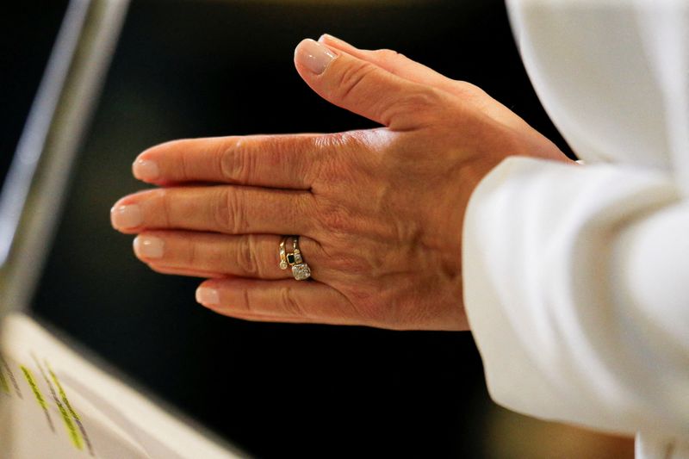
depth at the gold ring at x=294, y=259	43 centimetres.
